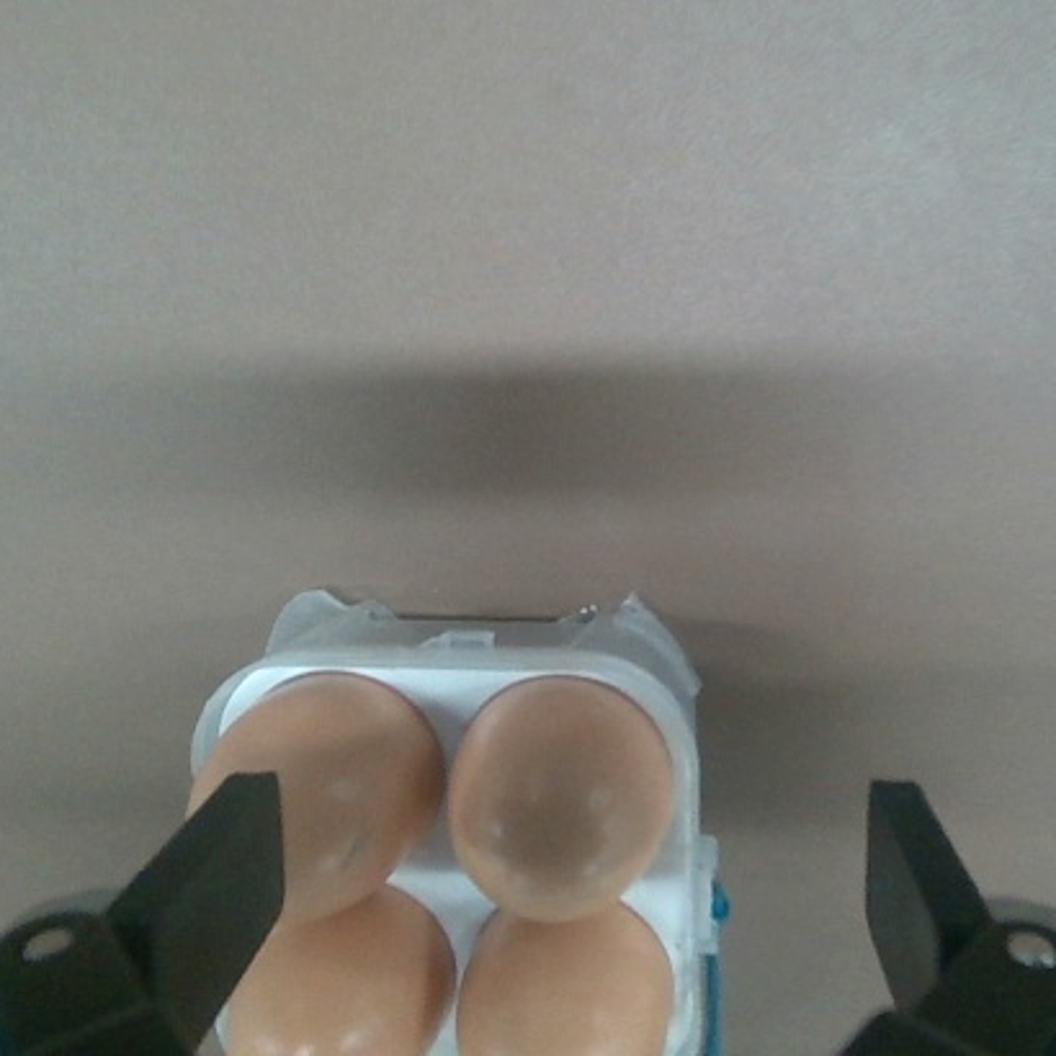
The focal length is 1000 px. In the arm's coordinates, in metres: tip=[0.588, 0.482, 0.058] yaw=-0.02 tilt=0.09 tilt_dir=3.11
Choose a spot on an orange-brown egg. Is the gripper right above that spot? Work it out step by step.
Orange-brown egg: pixel (549, 990)
Where the gripper would land: (593, 774)
Gap right in the picture ≈ -0.009 m
Gap up in the picture ≈ -0.044 m
Picture right, in the arm's axes = (cos(yaw), sin(yaw)) = (cos(-0.02), sin(-0.02)) = (1.000, -0.020)
Picture up, in the arm's axes = (-sin(yaw), cos(yaw)) = (0.020, 1.000)
Move = gap right * picture right + gap up * picture up = -0.009 * (1.000, -0.020) + (-0.044) * (0.020, 1.000) = (-0.010, -0.044) m
Goal = tip + move = (0.588, 0.482) + (-0.010, -0.044) = (0.578, 0.438) m
Length of the move = sqrt((-0.010)^2 + (-0.044)^2) = 0.045 m
Lined up (within 0.02 m)? 0.045 >= 0.02, so no
